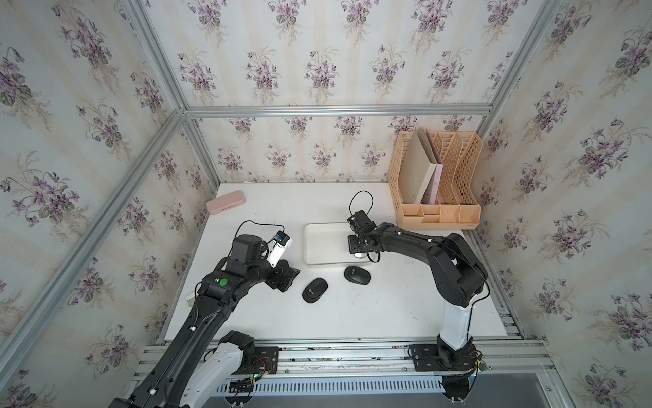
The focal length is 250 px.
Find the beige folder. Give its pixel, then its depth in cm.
(417, 164), 100.9 cm
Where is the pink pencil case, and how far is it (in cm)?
(220, 203), 111.5 cm
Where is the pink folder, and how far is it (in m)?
(431, 197), 1.006 m
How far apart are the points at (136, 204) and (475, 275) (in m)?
0.933
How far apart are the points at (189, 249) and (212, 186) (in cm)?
34.1
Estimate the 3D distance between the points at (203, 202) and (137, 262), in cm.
40.8
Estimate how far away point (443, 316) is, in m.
0.614
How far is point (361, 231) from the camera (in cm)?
78.1
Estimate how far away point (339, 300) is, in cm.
86.8
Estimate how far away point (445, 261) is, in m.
0.510
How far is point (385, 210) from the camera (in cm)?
112.3
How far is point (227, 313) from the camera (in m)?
0.498
